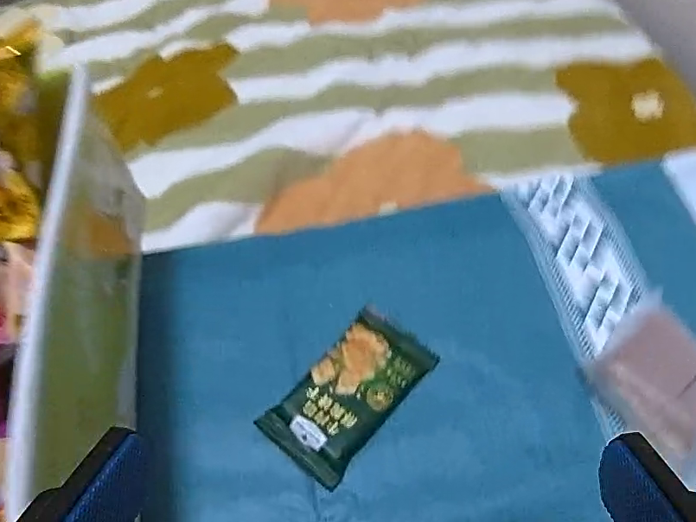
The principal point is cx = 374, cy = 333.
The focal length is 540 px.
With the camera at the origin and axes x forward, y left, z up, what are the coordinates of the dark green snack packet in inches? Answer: (10.5, 0.5, -2.2)
